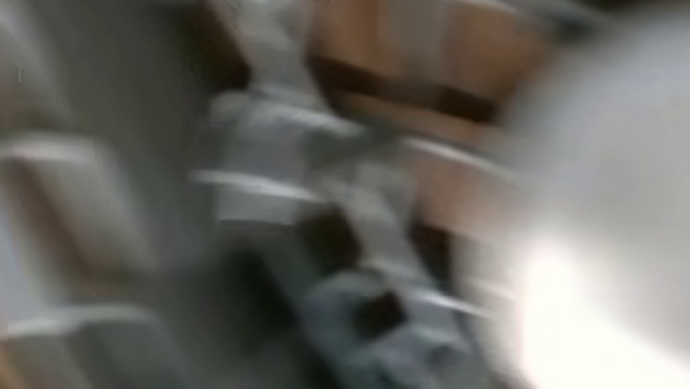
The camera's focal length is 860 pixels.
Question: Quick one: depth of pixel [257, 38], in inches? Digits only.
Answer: 9.3

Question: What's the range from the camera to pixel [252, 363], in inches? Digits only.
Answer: 8.0

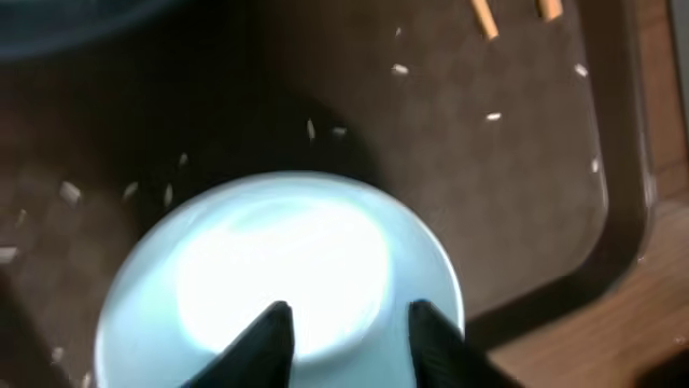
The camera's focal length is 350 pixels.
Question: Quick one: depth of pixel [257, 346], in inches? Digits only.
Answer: 2.6

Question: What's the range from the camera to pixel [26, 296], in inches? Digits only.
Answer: 5.6

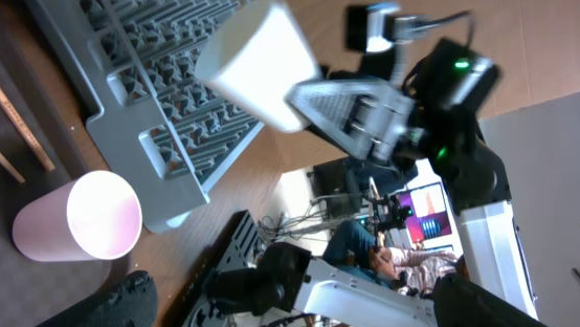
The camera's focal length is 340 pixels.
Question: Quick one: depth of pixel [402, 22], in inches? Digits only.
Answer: 11.4

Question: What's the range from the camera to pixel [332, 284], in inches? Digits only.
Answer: 17.8

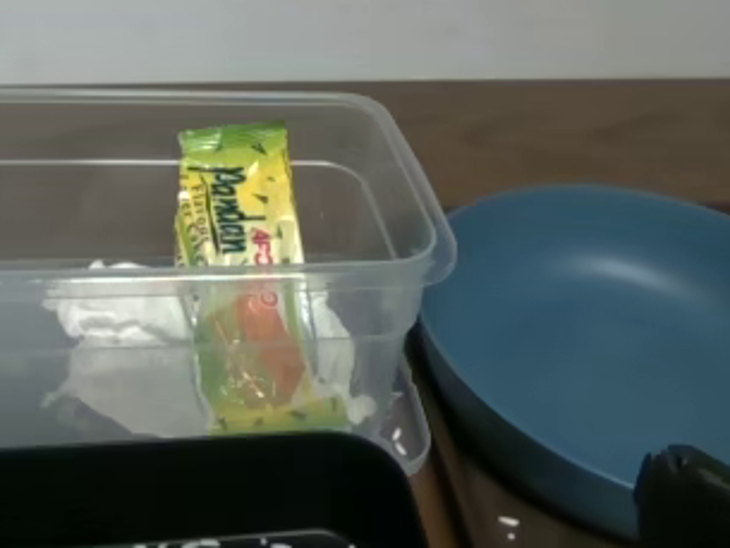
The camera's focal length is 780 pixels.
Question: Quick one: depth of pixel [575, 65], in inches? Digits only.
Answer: 26.2

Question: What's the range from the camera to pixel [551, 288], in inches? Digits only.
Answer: 15.7

